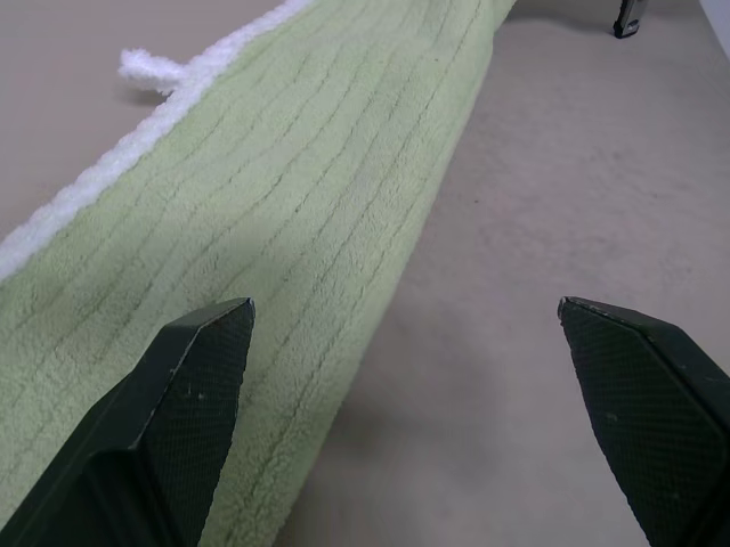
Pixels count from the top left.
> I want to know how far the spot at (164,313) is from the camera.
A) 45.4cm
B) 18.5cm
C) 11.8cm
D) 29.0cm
C) 11.8cm
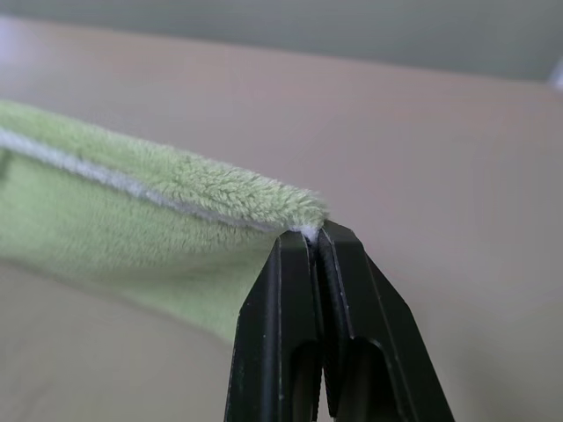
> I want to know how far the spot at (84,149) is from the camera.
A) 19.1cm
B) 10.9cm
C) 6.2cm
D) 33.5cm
B) 10.9cm
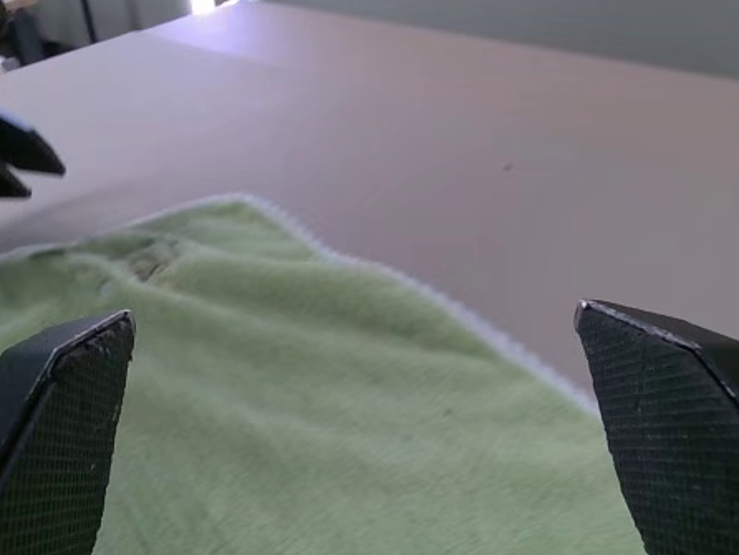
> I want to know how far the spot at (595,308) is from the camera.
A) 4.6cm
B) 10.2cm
B) 10.2cm
